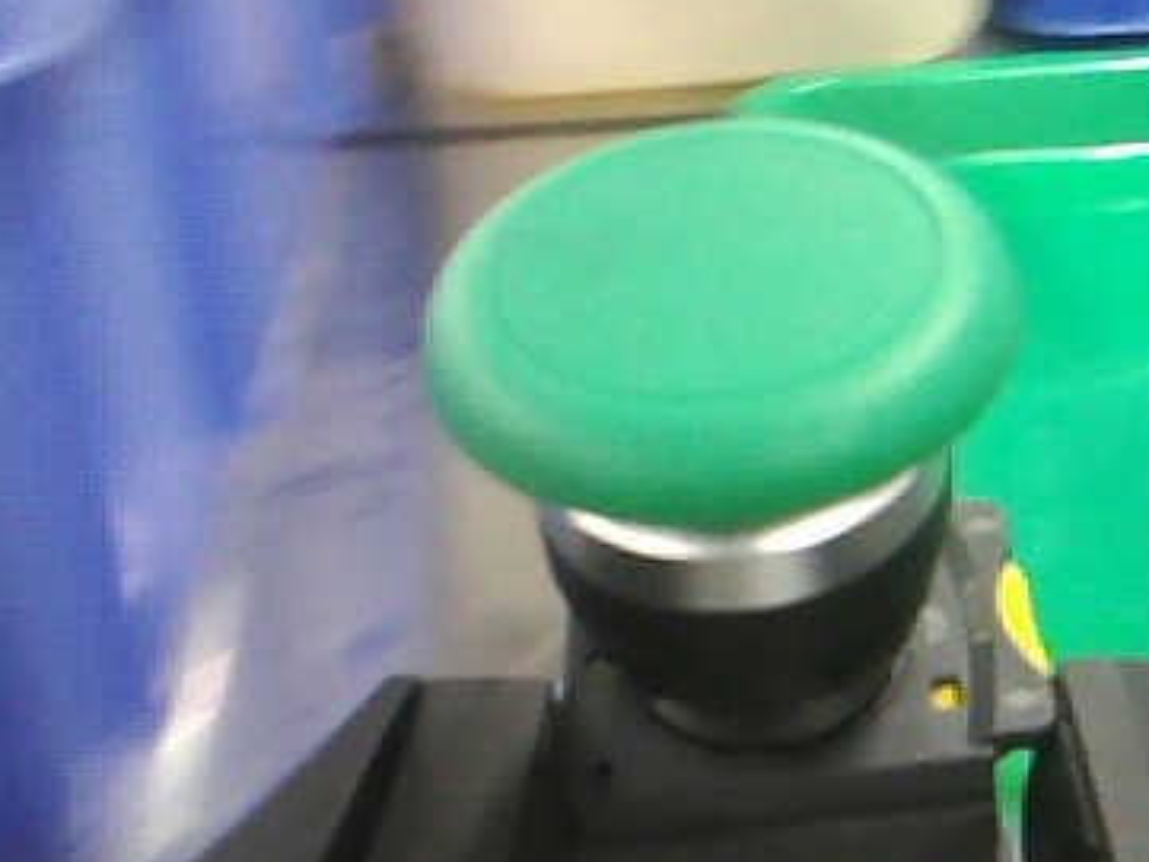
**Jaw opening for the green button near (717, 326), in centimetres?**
3.6

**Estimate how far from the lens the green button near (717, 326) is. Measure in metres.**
0.092

